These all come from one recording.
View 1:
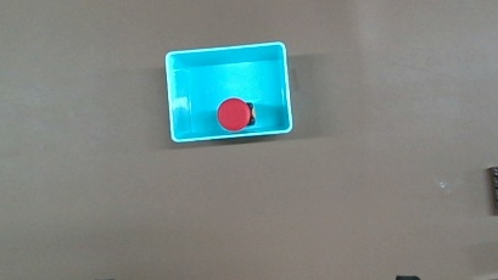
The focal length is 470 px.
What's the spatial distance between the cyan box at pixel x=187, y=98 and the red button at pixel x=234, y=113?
About 4.4 inches apart.
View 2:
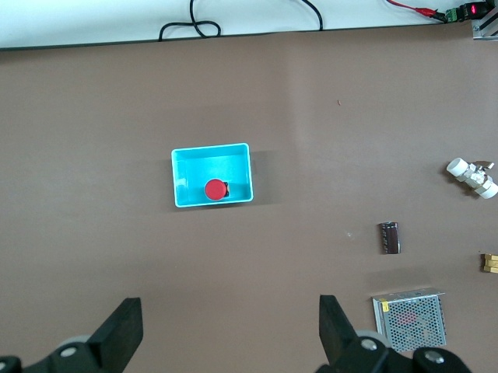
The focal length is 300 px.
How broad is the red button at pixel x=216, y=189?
Best guess: 1.6 inches.
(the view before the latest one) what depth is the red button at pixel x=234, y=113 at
21.4 inches or so.
